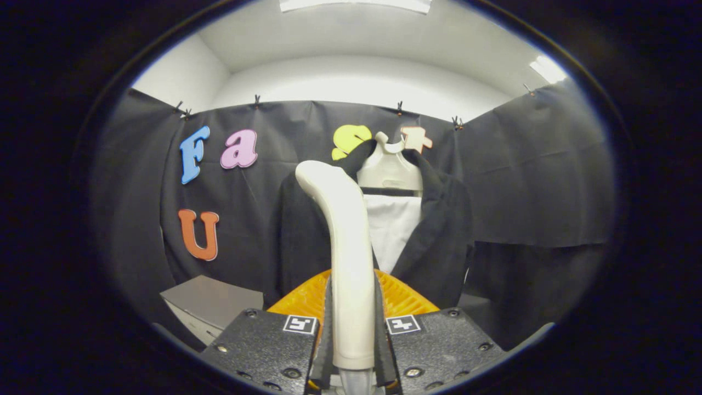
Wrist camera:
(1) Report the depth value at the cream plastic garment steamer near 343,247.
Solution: Depth: 116 mm.
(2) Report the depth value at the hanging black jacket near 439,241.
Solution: Depth: 282 mm.
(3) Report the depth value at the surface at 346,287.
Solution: Depth: 99 mm.
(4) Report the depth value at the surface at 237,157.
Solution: Depth: 646 mm.
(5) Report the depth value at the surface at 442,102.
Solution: Depth: 945 mm.
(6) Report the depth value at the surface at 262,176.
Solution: Depth: 673 mm.
